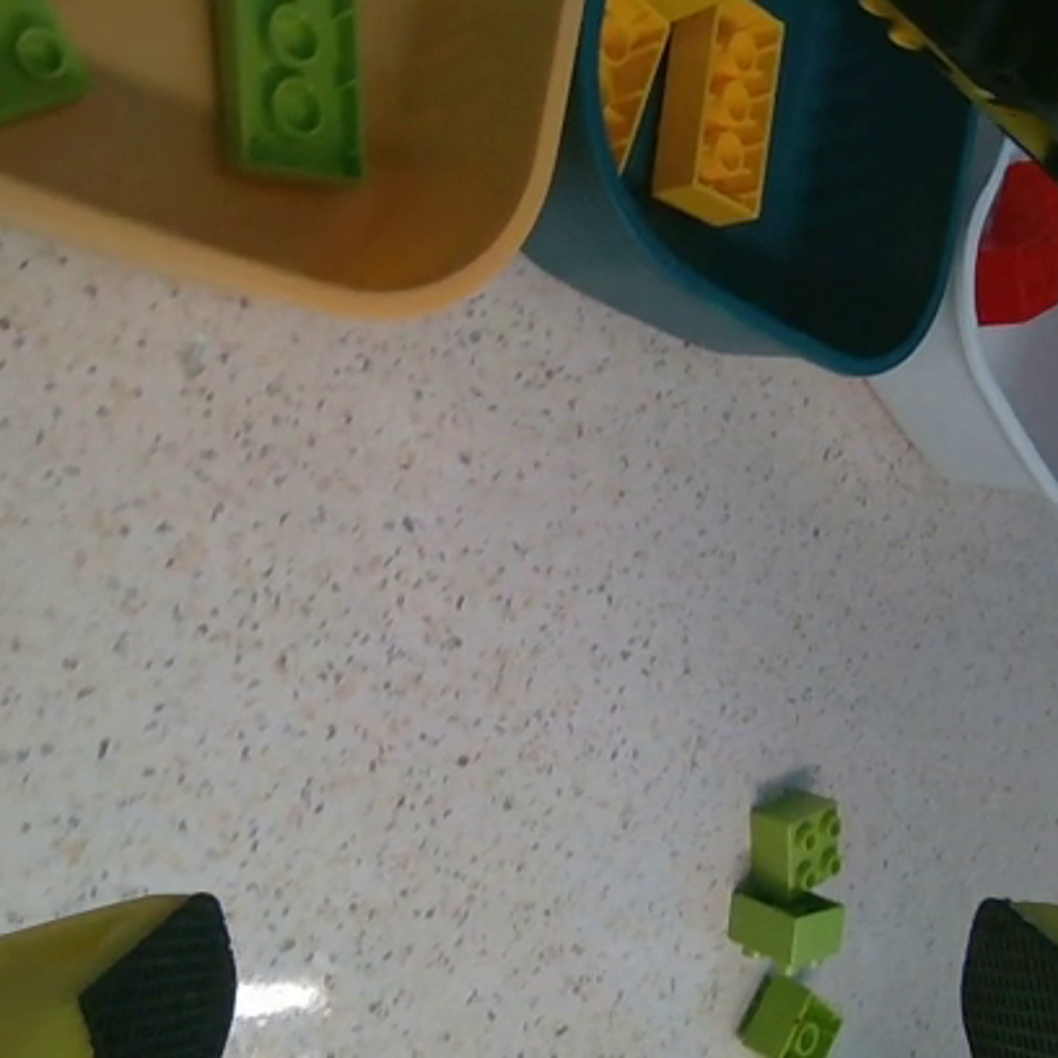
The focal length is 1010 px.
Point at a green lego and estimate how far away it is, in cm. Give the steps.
Position in the image: (286, 9)
Opposite edges: (224, 73), (356, 64)
Span in the image = √((356 - 224)² + (73 - 64)²) = 132 px
Actual span ≈ 3.2 cm
Depth = focal length × actual span / span in the image = 1010 × 3.2 / 132 = 24.5 cm
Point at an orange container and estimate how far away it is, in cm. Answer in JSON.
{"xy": [120, 172], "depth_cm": 22.2}
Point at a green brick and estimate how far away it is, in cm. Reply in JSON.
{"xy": [787, 1028], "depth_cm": 39.7}
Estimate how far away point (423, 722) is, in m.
0.294
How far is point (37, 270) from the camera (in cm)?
21.7
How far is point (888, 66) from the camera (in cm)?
35.4
